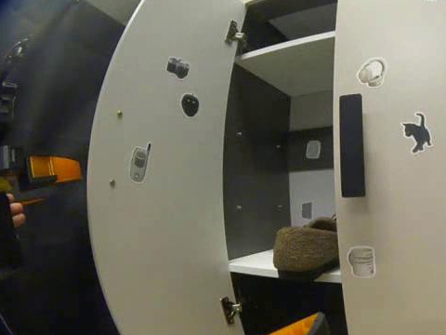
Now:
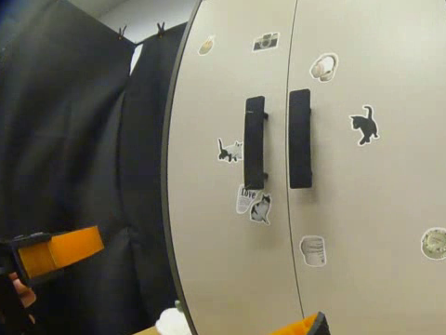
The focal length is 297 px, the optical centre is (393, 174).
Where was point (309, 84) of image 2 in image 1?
[359, 89]
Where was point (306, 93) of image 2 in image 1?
[357, 98]
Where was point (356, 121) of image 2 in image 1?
[408, 128]
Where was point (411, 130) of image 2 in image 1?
out of view
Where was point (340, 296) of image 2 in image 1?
[388, 306]
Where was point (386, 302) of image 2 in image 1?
[436, 311]
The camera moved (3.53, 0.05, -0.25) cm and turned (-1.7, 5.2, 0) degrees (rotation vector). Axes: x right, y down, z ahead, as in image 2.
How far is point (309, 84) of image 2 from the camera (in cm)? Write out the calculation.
Same point in image 1: (359, 89)
Lens distortion: too large to triangulate
Depth by eye ~ 41.4 cm
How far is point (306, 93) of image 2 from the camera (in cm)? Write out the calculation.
Same point in image 1: (357, 98)
Lens distortion: too large to triangulate
Depth by eye ~ 38.3 cm
